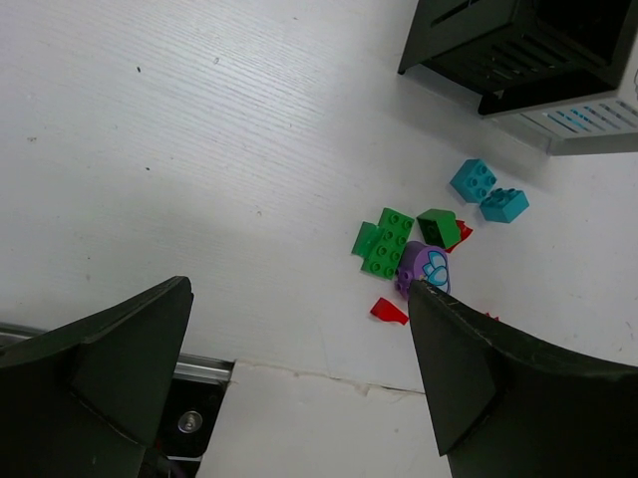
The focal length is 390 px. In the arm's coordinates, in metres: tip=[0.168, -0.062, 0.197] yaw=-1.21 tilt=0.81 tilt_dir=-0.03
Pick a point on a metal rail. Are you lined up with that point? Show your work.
Metal rail: at (205, 370)
Going straight down, the gripper lands at: (220, 231)
Offset right in the picture ≈ -0.017 m
Offset up in the picture ≈ -0.122 m
Picture right, in the arm's axes = (cos(yaw), sin(yaw)) = (cos(-1.21), sin(-1.21)) = (0.353, -0.936)
Picture up, in the arm's axes = (-sin(yaw), cos(yaw)) = (0.936, 0.353)
Move = offset right × picture right + offset up × picture up = -0.017 × (0.353, -0.936) + (-0.122) × (0.936, 0.353) = (-0.120, -0.027) m
New position = tip + move = (0.168, -0.062) + (-0.120, -0.027) = (0.048, -0.089) m
Distance to move = √((-0.120)² + (-0.027)²) = 0.123 m
Lined up (within 0.02 m)? 0.123 ≥ 0.02, so no
